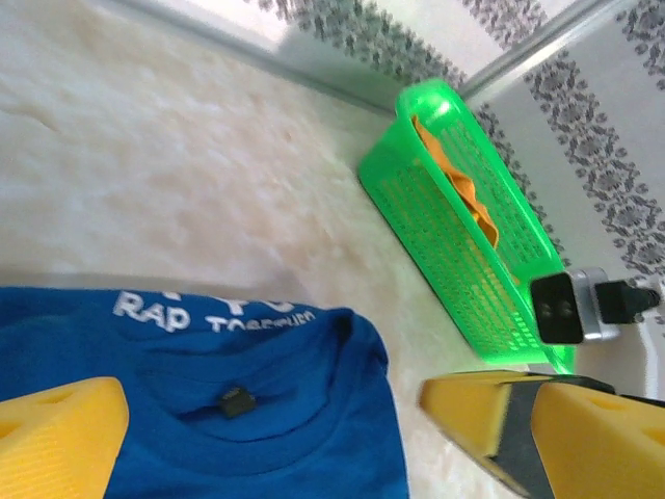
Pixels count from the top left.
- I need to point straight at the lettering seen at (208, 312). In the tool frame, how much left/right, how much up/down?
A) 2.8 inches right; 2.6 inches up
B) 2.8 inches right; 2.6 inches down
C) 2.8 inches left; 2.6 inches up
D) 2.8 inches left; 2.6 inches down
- D) 2.8 inches left; 2.6 inches down
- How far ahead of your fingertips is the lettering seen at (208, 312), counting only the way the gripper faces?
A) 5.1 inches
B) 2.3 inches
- A) 5.1 inches
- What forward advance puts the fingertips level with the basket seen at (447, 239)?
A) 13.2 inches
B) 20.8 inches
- A) 13.2 inches
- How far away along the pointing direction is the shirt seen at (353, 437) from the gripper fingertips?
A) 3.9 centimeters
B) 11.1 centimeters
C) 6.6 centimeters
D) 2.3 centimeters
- B) 11.1 centimeters
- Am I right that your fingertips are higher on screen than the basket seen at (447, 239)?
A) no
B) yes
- A) no
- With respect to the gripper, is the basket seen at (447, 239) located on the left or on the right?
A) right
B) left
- A) right
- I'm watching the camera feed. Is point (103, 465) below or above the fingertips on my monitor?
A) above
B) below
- B) below
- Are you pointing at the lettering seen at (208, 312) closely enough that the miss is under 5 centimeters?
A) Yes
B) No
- B) No
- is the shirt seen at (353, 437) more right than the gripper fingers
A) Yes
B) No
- A) Yes
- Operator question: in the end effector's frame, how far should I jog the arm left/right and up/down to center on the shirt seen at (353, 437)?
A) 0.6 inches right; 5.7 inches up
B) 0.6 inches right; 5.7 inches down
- B) 0.6 inches right; 5.7 inches down
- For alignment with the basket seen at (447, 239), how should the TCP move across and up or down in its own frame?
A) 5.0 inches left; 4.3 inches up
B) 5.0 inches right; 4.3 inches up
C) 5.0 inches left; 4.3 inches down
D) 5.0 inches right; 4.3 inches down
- D) 5.0 inches right; 4.3 inches down
